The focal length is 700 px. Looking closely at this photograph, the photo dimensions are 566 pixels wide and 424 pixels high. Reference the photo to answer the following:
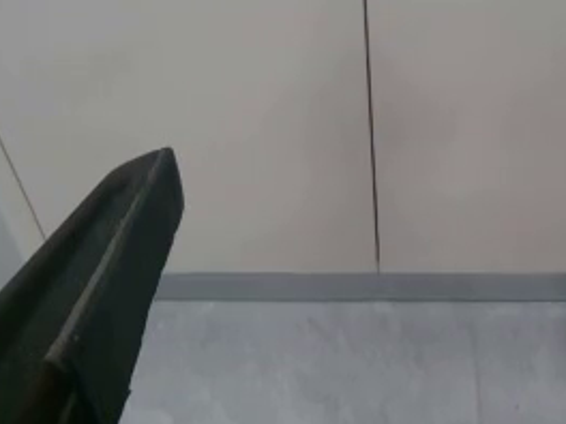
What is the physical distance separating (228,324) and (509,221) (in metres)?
0.439

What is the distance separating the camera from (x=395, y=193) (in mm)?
812

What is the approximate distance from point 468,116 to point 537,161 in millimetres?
103

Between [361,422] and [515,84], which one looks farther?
[361,422]

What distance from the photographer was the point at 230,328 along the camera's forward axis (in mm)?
1027

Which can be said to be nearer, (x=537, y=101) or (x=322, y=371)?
(x=537, y=101)

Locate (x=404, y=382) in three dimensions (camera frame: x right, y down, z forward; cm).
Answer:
(16.4, 22.7, 91.5)

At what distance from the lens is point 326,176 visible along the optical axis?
2.644 feet

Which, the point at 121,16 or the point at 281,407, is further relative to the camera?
the point at 281,407

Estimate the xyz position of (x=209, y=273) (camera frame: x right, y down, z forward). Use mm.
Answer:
(-99, 85, 1006)

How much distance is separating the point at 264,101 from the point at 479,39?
234 millimetres

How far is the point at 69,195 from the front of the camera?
0.872 metres

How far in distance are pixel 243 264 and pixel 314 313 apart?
0.529ft

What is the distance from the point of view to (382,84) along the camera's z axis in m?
0.712

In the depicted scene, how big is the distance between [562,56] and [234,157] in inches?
14.71

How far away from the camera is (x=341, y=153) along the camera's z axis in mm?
781

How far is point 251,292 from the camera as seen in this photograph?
1.043m

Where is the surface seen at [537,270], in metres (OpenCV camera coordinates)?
(0.335, 0.078, 0.875)

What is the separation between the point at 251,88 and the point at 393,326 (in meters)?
0.428

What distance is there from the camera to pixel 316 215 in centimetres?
85.1

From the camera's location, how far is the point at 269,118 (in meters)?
0.761
